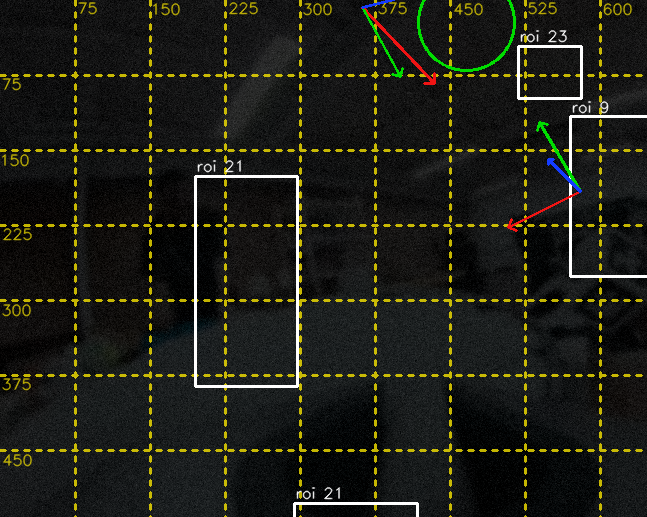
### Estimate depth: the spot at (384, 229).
Looks like 4.55 meters.

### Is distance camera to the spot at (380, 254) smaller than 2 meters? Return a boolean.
false

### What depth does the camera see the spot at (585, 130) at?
Roughly 3.01 meters from the viewpoint.

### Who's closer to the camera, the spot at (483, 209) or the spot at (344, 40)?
The spot at (344, 40) is in front.

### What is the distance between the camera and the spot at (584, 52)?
The spot at (584, 52) sits about 1.38 meters away.

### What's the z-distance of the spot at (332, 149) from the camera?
It's about 4.04 meters away.

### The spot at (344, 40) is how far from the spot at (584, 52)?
That's roughly 2.54 meters.

